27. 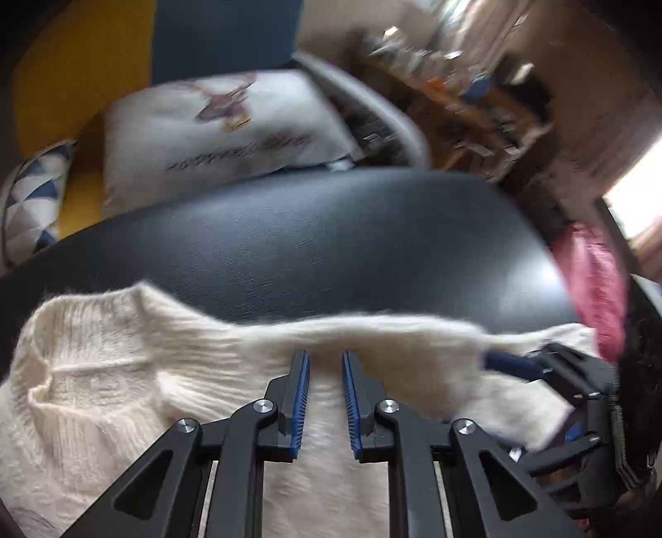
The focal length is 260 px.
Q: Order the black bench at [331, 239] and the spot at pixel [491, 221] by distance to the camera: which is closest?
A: The black bench at [331, 239], it seems.
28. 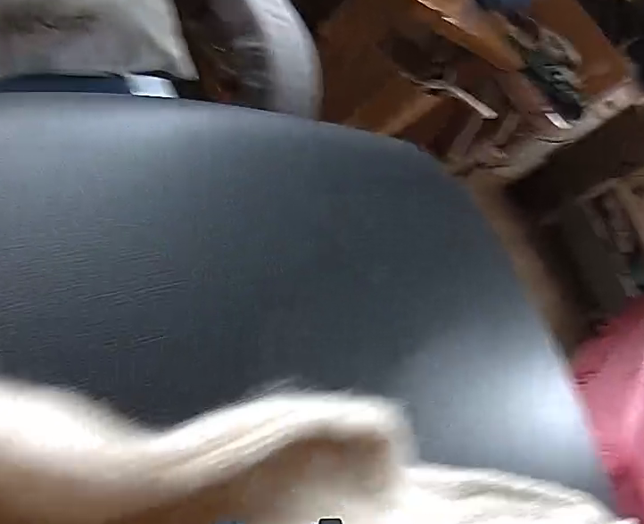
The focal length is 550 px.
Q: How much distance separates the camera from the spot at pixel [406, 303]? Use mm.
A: Roughly 364 millimeters.
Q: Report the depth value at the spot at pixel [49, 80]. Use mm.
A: 481 millimeters.
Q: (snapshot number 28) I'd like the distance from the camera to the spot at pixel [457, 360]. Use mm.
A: It's roughly 375 millimeters from the lens.
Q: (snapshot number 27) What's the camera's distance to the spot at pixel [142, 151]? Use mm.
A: That's 315 millimeters.
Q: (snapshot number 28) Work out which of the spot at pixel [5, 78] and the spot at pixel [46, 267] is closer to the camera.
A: The spot at pixel [46, 267] sits closer.
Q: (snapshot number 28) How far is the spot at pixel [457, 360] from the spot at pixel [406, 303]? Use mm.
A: ~56 millimeters
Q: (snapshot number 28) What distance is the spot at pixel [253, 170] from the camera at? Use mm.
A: Roughly 328 millimeters from the viewpoint.
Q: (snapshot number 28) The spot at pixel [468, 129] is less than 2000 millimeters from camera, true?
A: Yes.
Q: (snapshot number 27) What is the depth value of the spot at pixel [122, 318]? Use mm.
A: It's about 116 millimeters away.
